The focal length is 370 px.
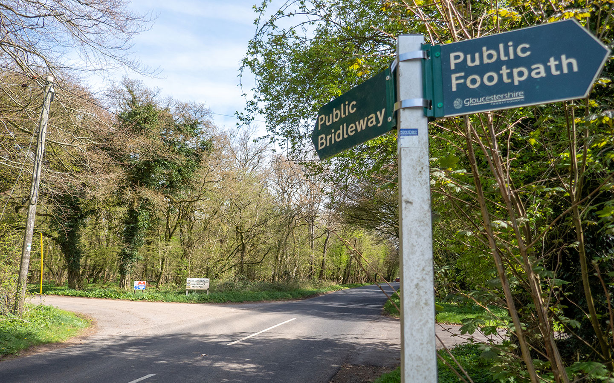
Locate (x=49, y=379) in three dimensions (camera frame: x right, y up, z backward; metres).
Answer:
(-4.08, -2.98, -5.85)

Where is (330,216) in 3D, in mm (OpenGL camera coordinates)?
(1673, -1764, -26156)

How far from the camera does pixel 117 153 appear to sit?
569 inches

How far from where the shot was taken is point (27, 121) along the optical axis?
11.9 metres

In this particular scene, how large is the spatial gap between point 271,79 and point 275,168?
17102mm

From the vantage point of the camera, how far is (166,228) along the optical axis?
916 inches

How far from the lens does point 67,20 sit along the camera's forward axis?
7852mm

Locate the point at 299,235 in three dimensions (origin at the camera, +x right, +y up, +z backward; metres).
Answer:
(-0.62, -3.63, -30.75)

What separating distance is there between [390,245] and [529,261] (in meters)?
24.6

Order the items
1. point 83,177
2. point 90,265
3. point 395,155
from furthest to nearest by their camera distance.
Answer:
point 90,265 → point 83,177 → point 395,155

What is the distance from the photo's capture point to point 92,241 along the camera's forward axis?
82.4 ft

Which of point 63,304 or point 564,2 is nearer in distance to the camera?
point 564,2

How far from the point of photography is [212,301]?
19.3m

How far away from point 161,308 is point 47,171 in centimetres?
727

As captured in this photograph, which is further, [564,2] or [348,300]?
[348,300]

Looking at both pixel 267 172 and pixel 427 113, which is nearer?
pixel 427 113

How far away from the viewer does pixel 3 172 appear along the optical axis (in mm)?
12562

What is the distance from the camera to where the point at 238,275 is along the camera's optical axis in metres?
23.3

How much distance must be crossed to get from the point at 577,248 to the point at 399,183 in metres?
3.27

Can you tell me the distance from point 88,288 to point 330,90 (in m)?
21.8

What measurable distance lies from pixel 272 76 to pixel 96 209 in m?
17.2

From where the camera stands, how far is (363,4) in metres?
7.22

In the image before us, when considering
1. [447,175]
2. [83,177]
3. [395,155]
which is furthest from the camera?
[83,177]
